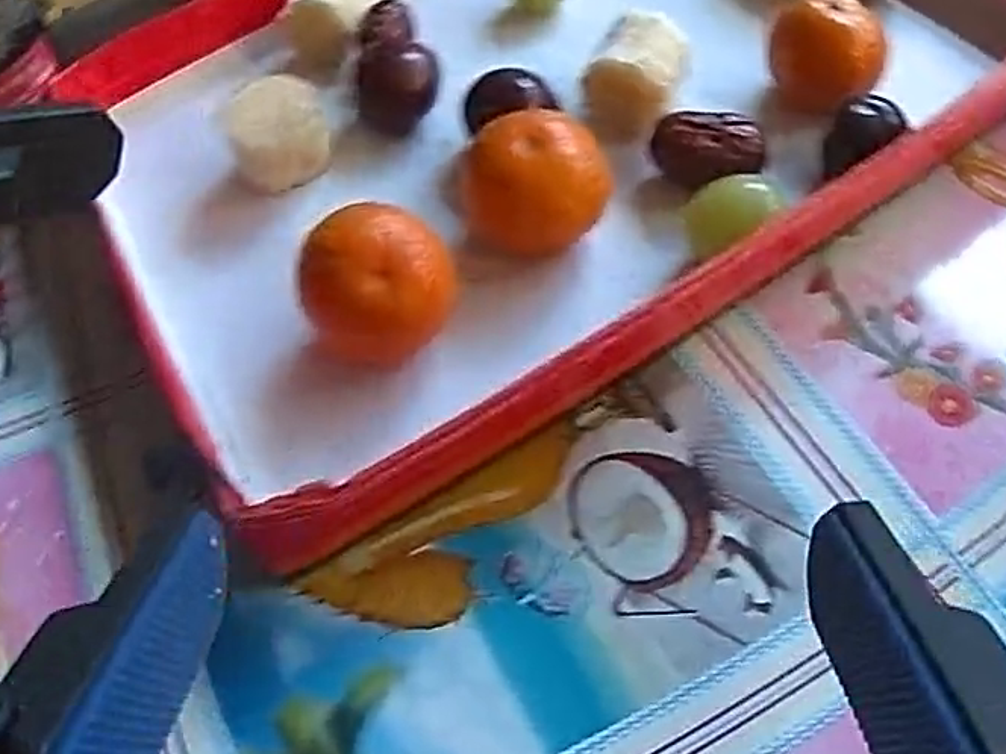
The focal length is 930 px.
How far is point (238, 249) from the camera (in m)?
0.253
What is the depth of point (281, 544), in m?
0.171
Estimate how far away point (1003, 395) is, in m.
0.195
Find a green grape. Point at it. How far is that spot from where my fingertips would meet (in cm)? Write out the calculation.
Where the fingertips would meet: at (520, 533), depth ~ 12.9 cm
Green grape: at (729, 205), depth ~ 21.7 cm
Ahead = object depth - fingertip depth = 21.7 - 12.9 = 8.8 cm
Right of the fingertips ~ 5.0 cm
Down from the fingertips ~ -5.4 cm
Distance = sqrt(ahead**2 + right**2 + down**2) = sqrt(8.8**2 + 5.0**2 + (-5.4)**2) = 11.5 cm
